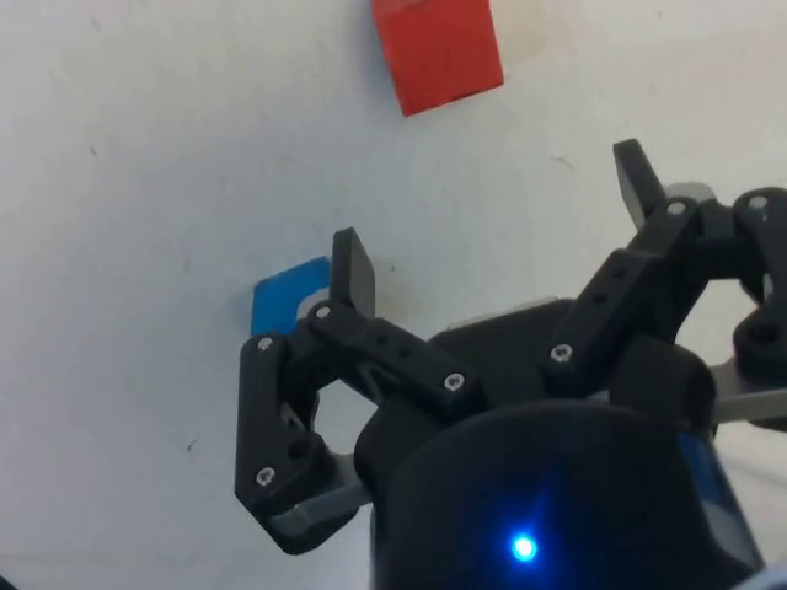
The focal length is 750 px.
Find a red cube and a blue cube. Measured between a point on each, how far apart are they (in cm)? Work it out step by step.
Red cube: pixel (439, 51), depth ≈ 33.1 cm
Blue cube: pixel (284, 294), depth ≈ 44.3 cm
Offset in the image plane ≈ 13.5 cm
Depth offset = 44.3 - 33.1 = 11.2 cm
Straight-line distance = √(offset in the image plane² + depth offset²) = √(13.5² + 11.2²) = 17.5 cm
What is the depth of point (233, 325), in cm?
48.9
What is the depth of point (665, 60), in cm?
39.5
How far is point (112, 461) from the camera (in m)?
0.57
